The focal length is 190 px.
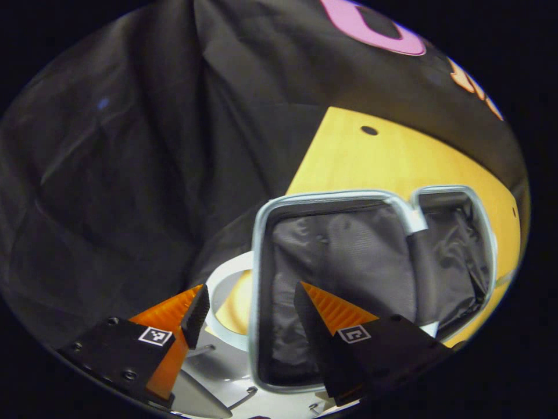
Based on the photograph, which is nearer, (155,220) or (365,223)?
(365,223)

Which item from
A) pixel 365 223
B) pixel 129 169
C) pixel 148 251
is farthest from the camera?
pixel 148 251

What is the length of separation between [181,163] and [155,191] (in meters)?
0.138

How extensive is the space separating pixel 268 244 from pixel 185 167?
49.0cm

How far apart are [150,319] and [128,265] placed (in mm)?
546

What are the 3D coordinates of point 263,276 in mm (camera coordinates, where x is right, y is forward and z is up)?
(-16, 203, -89)

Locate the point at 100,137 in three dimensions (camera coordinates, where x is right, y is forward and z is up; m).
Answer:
(-0.382, 0.236, 0.189)

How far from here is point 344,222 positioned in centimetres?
25.7

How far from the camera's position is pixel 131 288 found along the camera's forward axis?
42.7 cm

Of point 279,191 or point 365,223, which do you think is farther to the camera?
point 279,191

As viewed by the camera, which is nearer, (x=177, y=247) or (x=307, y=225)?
(x=307, y=225)

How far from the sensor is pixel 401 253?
0.212m

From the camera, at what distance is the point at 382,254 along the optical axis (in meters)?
0.220

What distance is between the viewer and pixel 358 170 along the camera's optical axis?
0.379 metres

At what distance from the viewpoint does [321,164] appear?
39.5 centimetres

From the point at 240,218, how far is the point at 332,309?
2.858 ft

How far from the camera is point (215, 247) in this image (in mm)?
859

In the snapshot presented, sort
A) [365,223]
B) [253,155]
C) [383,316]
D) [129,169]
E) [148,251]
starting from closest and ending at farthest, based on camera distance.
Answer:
[383,316] < [365,223] < [129,169] < [148,251] < [253,155]

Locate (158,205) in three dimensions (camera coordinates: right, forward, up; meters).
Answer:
(-0.370, 0.491, 0.017)

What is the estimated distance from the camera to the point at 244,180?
866 mm

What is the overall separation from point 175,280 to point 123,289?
28.2 centimetres

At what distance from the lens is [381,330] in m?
0.061

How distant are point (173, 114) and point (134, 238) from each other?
44.6 centimetres
